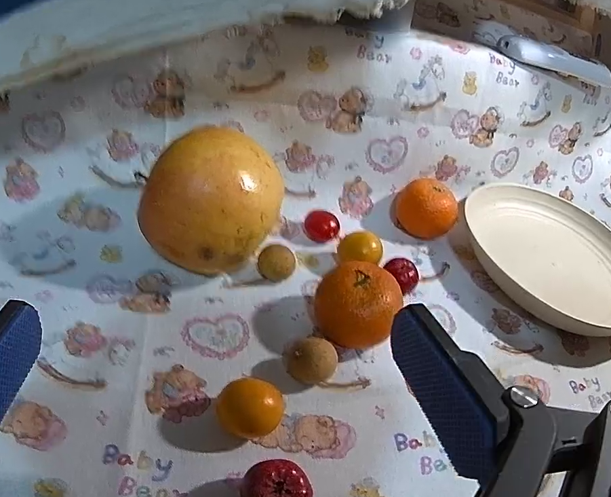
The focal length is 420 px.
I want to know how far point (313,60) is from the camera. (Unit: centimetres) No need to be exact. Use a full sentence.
The estimated depth of point (313,60) from the camera is 26 centimetres.
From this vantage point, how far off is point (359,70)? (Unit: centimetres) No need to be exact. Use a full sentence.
The depth of point (359,70) is 27 centimetres.
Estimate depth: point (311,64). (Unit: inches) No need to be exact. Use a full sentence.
The z-distance from the camera to point (311,64) is 10 inches.
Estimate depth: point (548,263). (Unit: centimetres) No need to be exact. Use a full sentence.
The camera is separated from point (548,263) by 32 centimetres.
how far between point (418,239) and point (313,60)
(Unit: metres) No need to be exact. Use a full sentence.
In the real scene, point (418,239) and point (313,60) are separated by 0.16 metres, point to point.
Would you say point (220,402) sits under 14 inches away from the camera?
Yes
